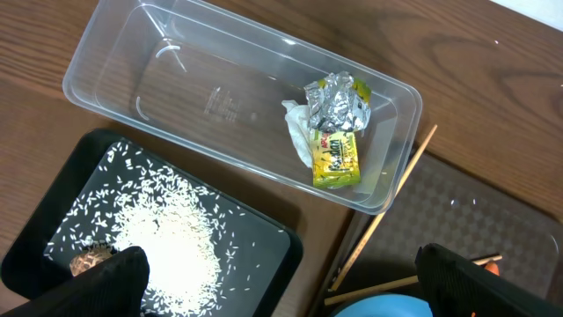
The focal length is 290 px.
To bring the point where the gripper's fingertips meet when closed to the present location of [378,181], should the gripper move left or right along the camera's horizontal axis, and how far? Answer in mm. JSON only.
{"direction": "right", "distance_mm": 100}

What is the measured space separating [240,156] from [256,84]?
0.092 meters

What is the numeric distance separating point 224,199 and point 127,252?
262mm

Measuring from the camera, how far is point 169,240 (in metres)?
0.336

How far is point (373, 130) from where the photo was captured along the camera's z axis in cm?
35.9

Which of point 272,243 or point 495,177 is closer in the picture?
point 272,243

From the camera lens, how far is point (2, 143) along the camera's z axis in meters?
0.331

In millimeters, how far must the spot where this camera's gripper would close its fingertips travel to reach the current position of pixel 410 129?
229

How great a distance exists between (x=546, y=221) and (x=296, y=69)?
390mm

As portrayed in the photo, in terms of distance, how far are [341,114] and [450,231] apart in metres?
0.235

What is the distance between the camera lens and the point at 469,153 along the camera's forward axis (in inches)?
15.10

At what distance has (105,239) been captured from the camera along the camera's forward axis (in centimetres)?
33.0

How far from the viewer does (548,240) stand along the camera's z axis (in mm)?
380

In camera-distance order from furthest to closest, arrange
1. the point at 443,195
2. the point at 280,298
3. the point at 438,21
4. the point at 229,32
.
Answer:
the point at 438,21 → the point at 443,195 → the point at 280,298 → the point at 229,32

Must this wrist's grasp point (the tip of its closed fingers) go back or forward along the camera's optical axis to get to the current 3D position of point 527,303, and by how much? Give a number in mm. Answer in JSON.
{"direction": "back", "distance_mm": 37}

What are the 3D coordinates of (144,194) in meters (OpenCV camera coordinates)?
(-0.165, 0.041, 0.338)

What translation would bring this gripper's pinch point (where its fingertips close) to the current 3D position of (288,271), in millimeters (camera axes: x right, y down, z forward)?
(7, 97, 238)

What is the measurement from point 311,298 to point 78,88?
1.098 ft

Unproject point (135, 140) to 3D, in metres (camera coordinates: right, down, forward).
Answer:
(-0.179, -0.023, 0.345)

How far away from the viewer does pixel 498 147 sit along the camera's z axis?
1.274 ft

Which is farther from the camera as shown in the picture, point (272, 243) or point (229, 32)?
point (272, 243)

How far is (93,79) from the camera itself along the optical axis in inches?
10.84

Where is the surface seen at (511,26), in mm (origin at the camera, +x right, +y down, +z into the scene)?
(327, -190, 406)

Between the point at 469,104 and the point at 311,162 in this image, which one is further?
the point at 469,104

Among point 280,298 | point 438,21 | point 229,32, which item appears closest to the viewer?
point 229,32

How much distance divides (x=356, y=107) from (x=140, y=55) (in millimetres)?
260

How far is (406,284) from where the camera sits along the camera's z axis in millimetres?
353
